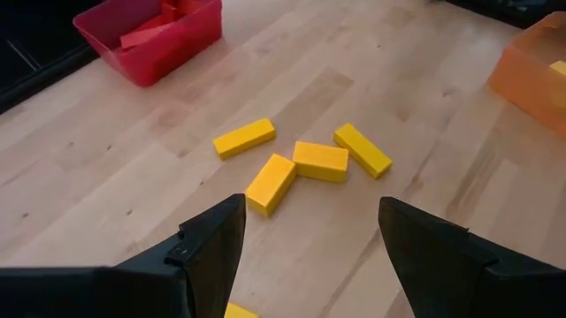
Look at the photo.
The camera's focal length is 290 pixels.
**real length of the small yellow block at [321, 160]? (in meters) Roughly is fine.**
about 0.06 meters

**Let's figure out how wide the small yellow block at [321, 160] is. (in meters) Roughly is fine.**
about 0.04 meters

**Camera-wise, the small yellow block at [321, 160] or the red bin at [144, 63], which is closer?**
the small yellow block

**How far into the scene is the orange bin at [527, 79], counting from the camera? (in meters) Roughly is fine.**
about 0.36 meters

